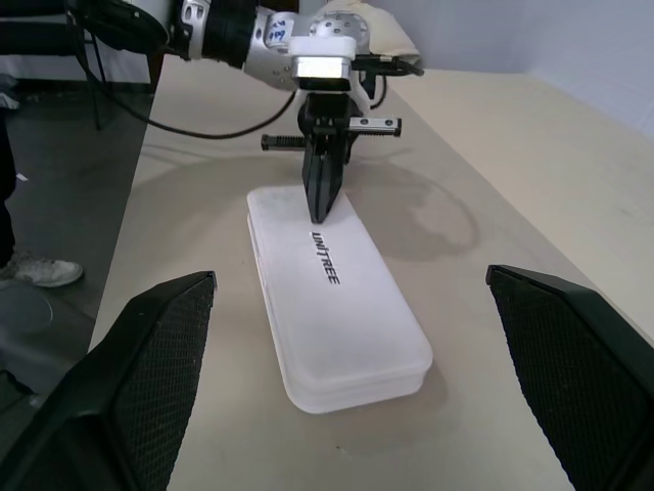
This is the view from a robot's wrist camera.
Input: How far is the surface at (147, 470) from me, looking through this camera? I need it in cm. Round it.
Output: 6
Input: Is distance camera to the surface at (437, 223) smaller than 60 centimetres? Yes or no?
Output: Yes
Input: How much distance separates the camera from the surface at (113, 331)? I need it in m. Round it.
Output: 0.07
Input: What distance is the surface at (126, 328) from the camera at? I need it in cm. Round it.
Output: 7
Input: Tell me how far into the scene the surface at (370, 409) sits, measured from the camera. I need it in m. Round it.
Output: 0.23
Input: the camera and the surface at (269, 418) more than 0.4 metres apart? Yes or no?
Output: No
